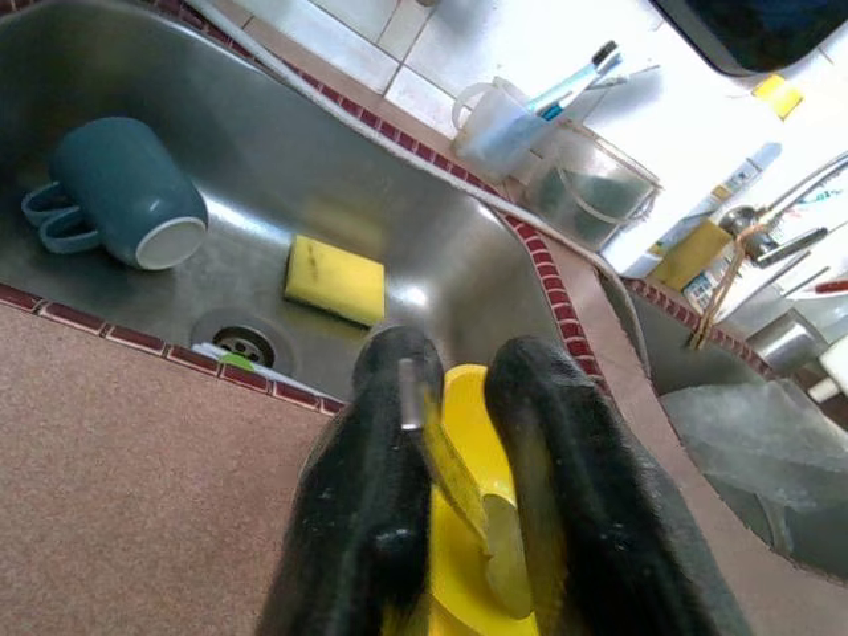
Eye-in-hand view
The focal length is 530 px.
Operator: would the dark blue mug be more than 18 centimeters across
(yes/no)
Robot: no
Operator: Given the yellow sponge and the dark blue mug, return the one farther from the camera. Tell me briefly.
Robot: It's the yellow sponge.
